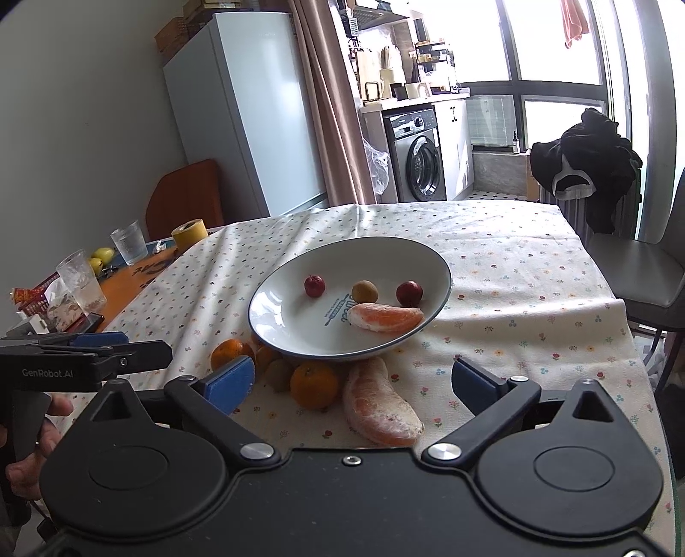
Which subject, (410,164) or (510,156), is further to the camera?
(510,156)

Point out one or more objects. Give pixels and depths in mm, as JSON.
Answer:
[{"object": "large peeled segment", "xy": [379, 403], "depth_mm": 217}, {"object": "peeled citrus segment", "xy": [385, 319], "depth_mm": 281}, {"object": "white plate", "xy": [287, 319], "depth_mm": 338}]

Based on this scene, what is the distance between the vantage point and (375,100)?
5.334 feet

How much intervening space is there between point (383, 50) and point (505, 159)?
1.396 metres

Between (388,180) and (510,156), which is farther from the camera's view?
(510,156)

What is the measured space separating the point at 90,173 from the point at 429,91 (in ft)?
6.842

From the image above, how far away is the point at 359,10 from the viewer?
1.429 meters

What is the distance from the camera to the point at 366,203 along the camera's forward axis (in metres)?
1.503

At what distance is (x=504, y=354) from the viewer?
0.247 meters

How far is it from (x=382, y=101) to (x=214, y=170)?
971mm

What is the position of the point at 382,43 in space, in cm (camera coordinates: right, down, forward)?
(27.0, -210.0, 221.9)

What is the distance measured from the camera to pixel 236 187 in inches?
46.43

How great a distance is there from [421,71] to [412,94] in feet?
3.143

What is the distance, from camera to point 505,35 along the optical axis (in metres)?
1.799

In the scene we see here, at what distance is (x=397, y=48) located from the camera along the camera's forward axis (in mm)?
2330

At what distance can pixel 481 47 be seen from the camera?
6.688ft

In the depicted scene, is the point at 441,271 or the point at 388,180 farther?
the point at 388,180

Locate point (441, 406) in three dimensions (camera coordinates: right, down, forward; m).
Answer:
(0.068, 0.093, 0.221)
